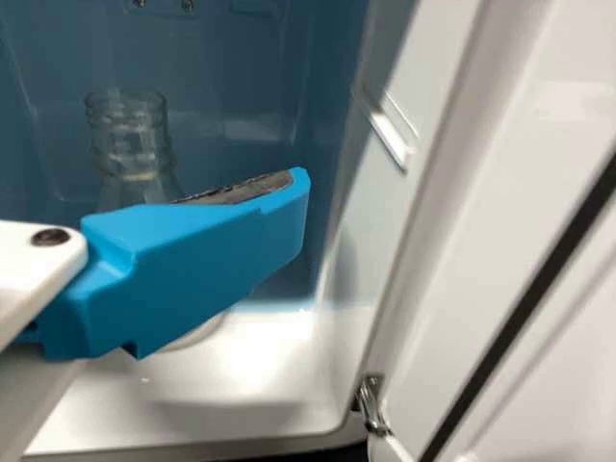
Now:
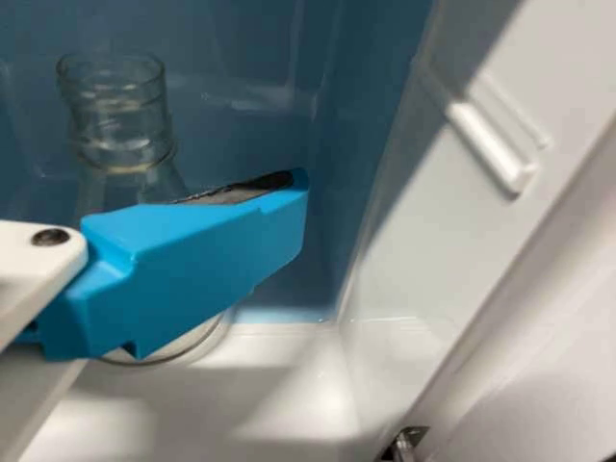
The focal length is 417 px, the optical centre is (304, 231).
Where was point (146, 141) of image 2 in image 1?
[152, 154]
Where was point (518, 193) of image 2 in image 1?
[407, 170]
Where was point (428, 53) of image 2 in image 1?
[359, 81]
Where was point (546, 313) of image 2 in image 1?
[438, 256]
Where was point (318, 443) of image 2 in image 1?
[299, 410]
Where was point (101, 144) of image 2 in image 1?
[117, 158]
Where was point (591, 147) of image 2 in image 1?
[434, 131]
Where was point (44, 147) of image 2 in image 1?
[65, 176]
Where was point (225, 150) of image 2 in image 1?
[220, 174]
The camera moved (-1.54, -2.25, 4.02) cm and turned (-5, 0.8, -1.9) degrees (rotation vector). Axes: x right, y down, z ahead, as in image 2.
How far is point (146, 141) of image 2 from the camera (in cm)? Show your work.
Match in image 1: (152, 154)
Lens distortion: small
Without the rotation = (152, 154) rotated by (5, -0.8, 1.9) degrees = (145, 110)
Shift in y = 110 - 141 = -31 px
Pixels from centre = 110 - 231 = -121 px
Depth = (focal length × move down - pixels from centre × move ahead) / shift = (417 × (-2.25) - (-121) × 4.02) / (-31) = (-938.25 - (-486.42)) / (-31) = -451.83 / (-31) = 14.6 cm
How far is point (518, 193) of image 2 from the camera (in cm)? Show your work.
Match in image 1: (407, 170)
Lens distortion: small
Without the rotation = (407, 170) rotated by (5, -0.8, 1.9) degrees = (405, 136)
Shift in x = 405 - 518 = -113 px
Pixels from centre = 405 - 304 = 101 px
Depth = (focal length × move right - pixels from centre × move ahead) / shift = (417 × (-1.54) - 101 × 4.02) / (-113) = (-642.18 - 406.02) / (-113) = -1048.2 / (-113) = 9.3 cm
